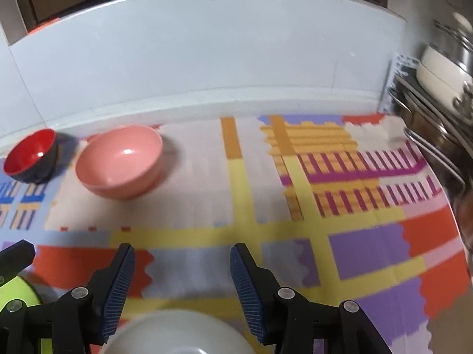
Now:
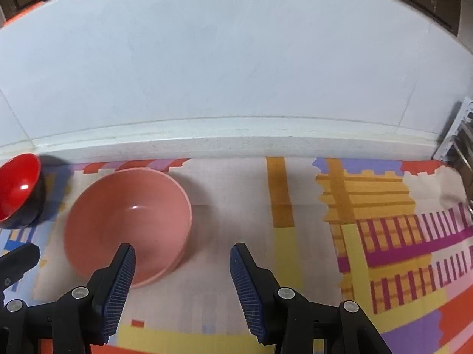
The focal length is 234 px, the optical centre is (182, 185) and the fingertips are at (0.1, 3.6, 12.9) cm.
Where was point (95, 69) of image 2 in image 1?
[96, 64]
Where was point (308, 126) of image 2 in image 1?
[251, 92]
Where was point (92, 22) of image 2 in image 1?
[94, 33]
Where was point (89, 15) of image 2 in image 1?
[92, 28]
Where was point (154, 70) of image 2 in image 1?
[136, 63]
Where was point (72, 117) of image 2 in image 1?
[79, 100]
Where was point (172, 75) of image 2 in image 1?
[148, 65]
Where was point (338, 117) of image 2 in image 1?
[274, 84]
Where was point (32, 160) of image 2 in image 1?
[47, 133]
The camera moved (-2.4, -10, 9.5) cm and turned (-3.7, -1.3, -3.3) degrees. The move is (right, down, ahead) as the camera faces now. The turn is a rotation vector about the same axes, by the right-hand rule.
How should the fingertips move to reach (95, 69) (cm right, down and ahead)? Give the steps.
Match in image 1: (96, 64)
Lens distortion: too large to triangulate
Estimated depth ≈ 22.4 cm
Right of the camera ≈ -9.7 cm
Down from the camera ≈ -13.0 cm
From the fingertips = (right, down, depth) - fingertips = (-9.7, -13.0, 22.4) - (0.1, 3.6, 12.9) = (-9.8, -16.6, 9.5) cm
Between the fingers? no
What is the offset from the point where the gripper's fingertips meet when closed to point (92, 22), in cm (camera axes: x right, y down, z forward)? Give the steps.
Match in image 1: (94, 33)
Lens distortion: too large to triangulate
Estimated depth ≈ 17.9 cm
Right of the camera ≈ -9.0 cm
Down from the camera ≈ -16.4 cm
From the fingertips = (right, down, depth) - fingertips = (-9.0, -16.4, 17.9) - (0.1, 3.6, 12.9) = (-9.1, -20.0, 5.0) cm
Between the fingers? no
